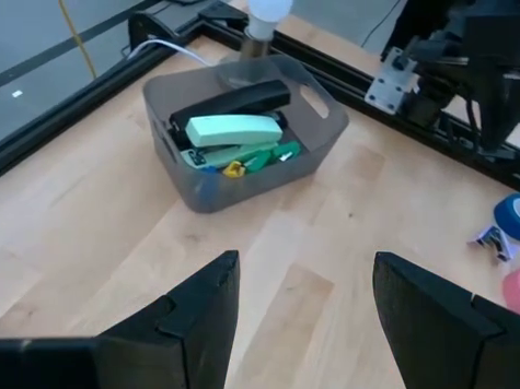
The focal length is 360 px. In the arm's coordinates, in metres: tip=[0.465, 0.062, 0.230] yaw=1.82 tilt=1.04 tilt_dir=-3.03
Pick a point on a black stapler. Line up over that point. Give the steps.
Black stapler: pixel (237, 98)
Spot straight below the gripper: below the image
Error right in the image ~ -0.015 m
Error up in the image ~ 0.295 m
Image right, in the arm's axes = (cos(yaw), sin(yaw)) = (cos(1.82), sin(1.82)) = (-0.247, 0.969)
Image up, in the arm's axes = (-sin(yaw), cos(yaw)) = (-0.969, -0.247)
Move = error right * image right + error up * image up = -0.015 * (-0.247, 0.969) + 0.295 * (-0.969, -0.247) = (-0.282, -0.087) m
New position = tip + move = (0.465, 0.062) + (-0.282, -0.087) = (0.183, -0.025) m
Distance to move = sqrt((-0.282)**2 + (-0.087)**2) = 0.295 m
Lined up already (within 0.02 m)? 0.295 >= 0.02, so no
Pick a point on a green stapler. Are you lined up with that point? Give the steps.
Green stapler: pixel (235, 129)
Spot straight below the gripper: below the image
Error right in the image ~ -0.012 m
Error up in the image ~ 0.248 m
Image right, in the arm's axes = (cos(yaw), sin(yaw)) = (cos(1.82), sin(1.82)) = (-0.247, 0.969)
Image up, in the arm's axes = (-sin(yaw), cos(yaw)) = (-0.969, -0.247)
Move = error right * image right + error up * image up = -0.012 * (-0.247, 0.969) + 0.248 * (-0.969, -0.247) = (-0.237, -0.073) m
New position = tip + move = (0.465, 0.062) + (-0.237, -0.073) = (0.228, -0.011) m
Distance to move = sqrt((-0.237)**2 + (-0.073)**2) = 0.248 m
Lined up (within 0.02 m)? 0.248 >= 0.02, so no
